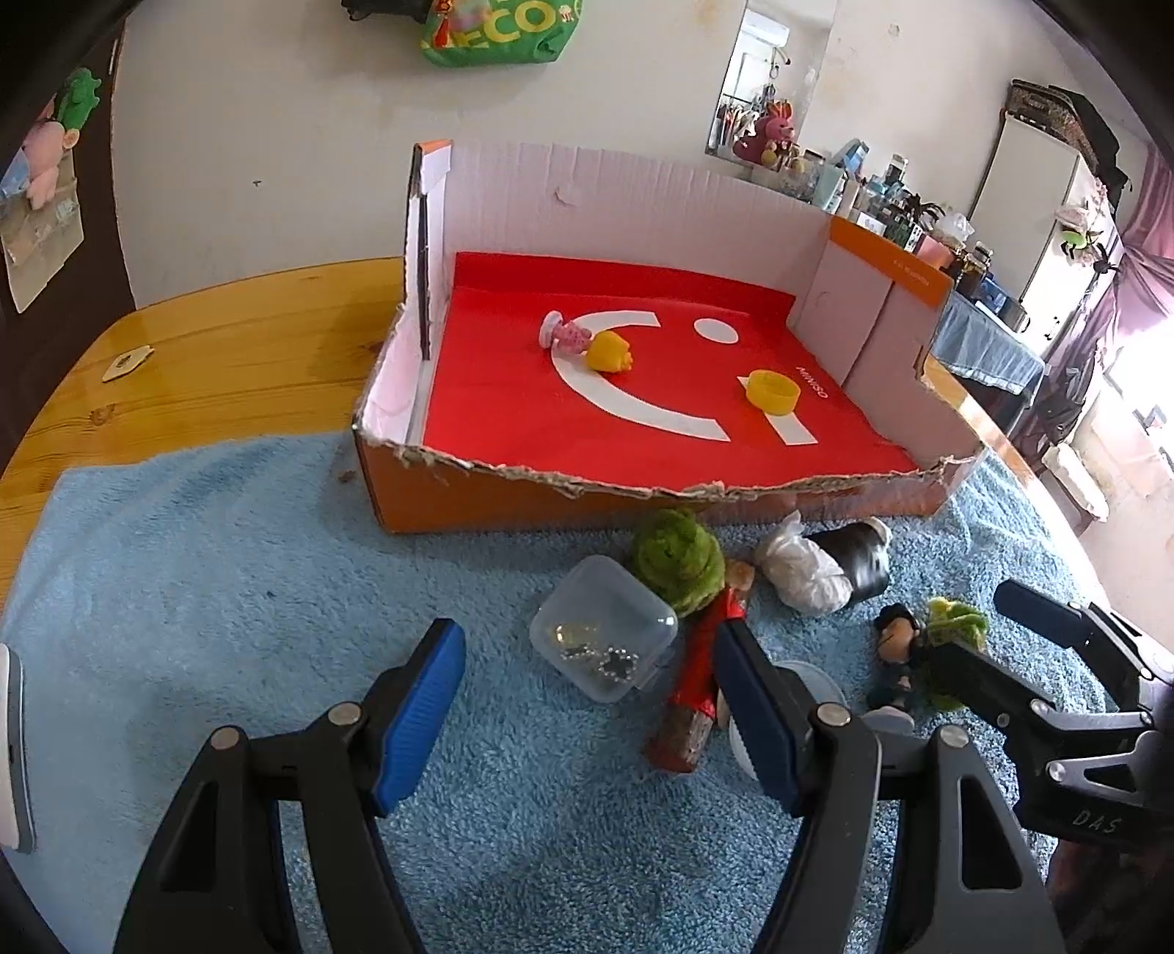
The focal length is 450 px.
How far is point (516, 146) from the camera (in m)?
0.204
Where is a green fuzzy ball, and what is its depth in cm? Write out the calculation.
Pixel: (679, 561)
Edge pixels: (642, 523), (715, 596)
Size in the image = √((715 − 642)² + (596 − 523)²) = 103 px
Physical size ≈ 3.1 cm
Depth = focal length × physical size / size in the image = 450 × 3.1 / 103 = 13.5 cm
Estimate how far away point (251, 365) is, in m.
0.206
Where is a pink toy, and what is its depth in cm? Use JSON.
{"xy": [564, 336], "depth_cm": 22.1}
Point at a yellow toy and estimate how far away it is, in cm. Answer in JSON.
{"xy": [609, 356], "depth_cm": 21.7}
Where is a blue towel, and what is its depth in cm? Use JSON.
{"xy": [564, 813], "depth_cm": 10.0}
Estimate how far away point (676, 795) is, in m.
0.107
